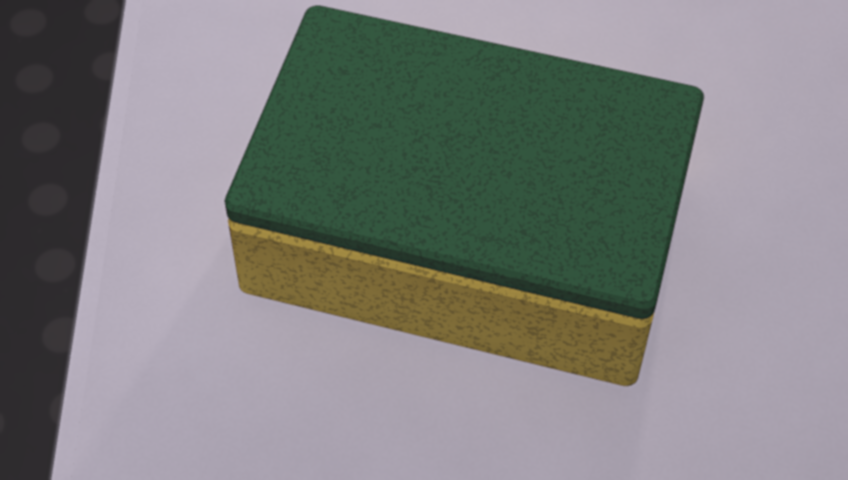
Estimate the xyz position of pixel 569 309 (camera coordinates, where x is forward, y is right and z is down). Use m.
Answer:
(0.307, 0.028, 0.014)

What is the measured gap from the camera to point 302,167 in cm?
31.6

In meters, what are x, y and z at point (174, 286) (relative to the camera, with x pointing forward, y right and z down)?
(0.341, -0.054, 0.010)

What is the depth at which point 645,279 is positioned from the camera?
0.302 metres

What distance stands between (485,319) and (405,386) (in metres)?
0.023

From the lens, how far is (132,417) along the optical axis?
32.3 cm

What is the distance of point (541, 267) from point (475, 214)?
0.70 inches

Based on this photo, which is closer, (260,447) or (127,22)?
(260,447)

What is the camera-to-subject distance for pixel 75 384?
32.7 cm

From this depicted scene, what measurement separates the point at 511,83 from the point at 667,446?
0.082 m

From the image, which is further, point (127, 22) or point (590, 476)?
point (127, 22)

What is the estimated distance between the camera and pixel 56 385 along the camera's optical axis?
2.890 feet

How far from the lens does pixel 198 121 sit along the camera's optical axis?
1.200ft

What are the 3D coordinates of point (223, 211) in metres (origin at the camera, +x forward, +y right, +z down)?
(0.352, -0.045, -0.006)

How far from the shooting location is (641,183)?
0.315 metres

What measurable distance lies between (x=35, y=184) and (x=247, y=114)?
623 millimetres

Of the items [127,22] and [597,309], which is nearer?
[597,309]

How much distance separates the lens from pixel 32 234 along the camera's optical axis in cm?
93.8

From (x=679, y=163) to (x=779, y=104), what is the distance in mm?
64

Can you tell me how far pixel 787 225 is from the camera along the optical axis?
0.351m

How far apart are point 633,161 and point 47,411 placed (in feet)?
2.029
